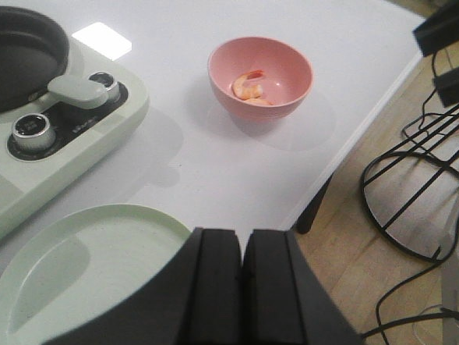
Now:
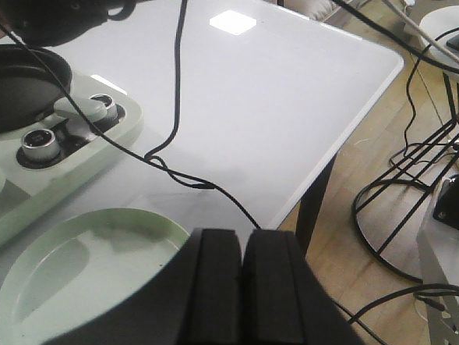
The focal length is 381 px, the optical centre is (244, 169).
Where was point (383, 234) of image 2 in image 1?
[390, 209]
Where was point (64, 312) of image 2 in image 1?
[61, 320]
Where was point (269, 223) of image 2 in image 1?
[283, 222]
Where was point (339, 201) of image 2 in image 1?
[347, 173]
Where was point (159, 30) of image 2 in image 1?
out of view
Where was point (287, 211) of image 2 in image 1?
[303, 209]
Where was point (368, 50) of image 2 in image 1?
[397, 20]
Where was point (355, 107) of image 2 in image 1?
[381, 88]
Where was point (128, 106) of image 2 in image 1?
[132, 85]
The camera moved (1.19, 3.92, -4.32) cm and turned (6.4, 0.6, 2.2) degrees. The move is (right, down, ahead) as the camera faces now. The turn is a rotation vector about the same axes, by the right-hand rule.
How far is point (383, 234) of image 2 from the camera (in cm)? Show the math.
Same point in image 1: (390, 209)
Lens distortion: small
Without the rotation = (390, 209) rotated by (-6.4, -0.6, -2.2) degrees = (390, 247)
Disparity in y = 247 − 234 = 13 px
Pixels from centre = 247 − 169 = 78 px
Depth = (focal length × move down − pixels from centre × move ahead) ÷ disparity = (381 × 3.92 − 78 × (-4.32)) ÷ 13 = (1493.52 − (-336.96)) ÷ 13 = 1830.48 ÷ 13 = 140.8 cm
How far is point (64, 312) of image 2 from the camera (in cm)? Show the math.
Same point in image 1: (61, 320)
Lens distortion: small
Without the rotation = (61, 320) rotated by (-6.4, -0.6, -2.2) degrees = (53, 380)
Disparity in y = 380 − 312 = 68 px
Pixels from centre = 380 − 169 = 211 px
Depth = (focal length × move down − pixels from centre × move ahead) ÷ disparity = (381 × 3.92 − 211 × (-4.32)) ÷ 68 = (1493.52 − (-911.52)) ÷ 68 = 2405.04 ÷ 68 = 35.4 cm
